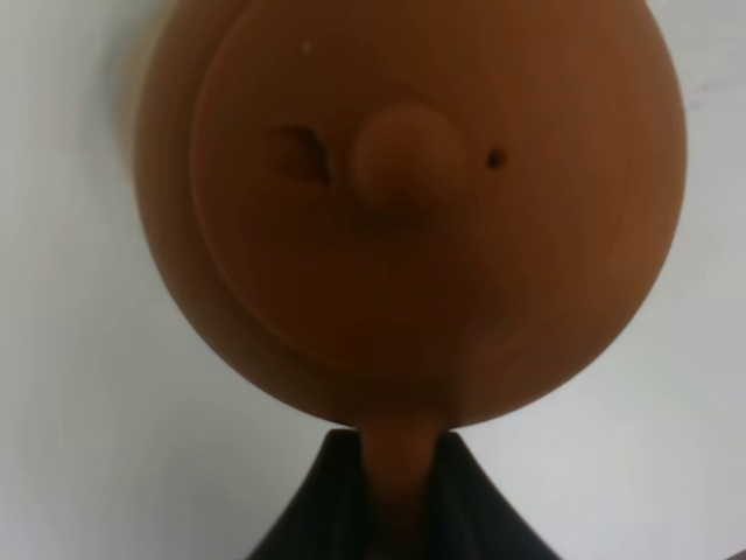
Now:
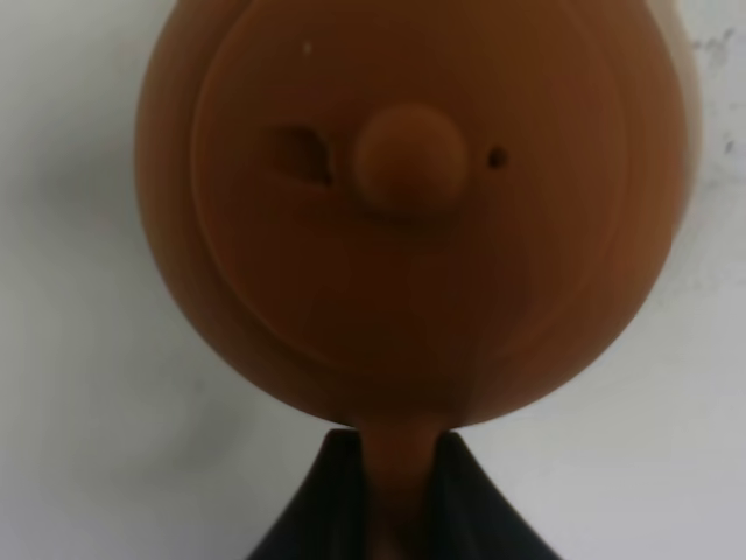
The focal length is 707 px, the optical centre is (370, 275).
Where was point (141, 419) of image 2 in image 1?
[93, 378]
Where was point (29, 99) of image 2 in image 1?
out of view
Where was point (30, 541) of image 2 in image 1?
[26, 485]
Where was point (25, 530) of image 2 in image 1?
[20, 477]
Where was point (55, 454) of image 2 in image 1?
[32, 415]
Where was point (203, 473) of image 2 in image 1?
[147, 412]
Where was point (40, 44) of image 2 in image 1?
out of view
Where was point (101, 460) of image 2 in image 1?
[68, 414]
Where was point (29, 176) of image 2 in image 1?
out of view
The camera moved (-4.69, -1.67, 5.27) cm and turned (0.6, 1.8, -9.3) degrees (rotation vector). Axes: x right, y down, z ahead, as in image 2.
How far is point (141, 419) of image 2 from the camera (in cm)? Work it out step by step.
In image 1: (93, 378)
Lens distortion: small
Without the rotation = (93, 378) rotated by (-0.6, -1.8, 9.3) degrees = (53, 338)
Disparity in x = 53 - 141 = -88 px
Pixels from centre = 53 - 370 = -317 px
Depth = (focal length * move right - pixels from centre * move ahead) / disparity = (707 * (-4.69) - (-317) * 5.27) / (-88) = (-3315.83 - (-1670.59)) / (-88) = -1645.24 / (-88) = 18.7 cm
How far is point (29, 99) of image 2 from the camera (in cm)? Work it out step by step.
In image 1: out of view, so can't triangulate
Depth by eye ≈ 18.0 cm
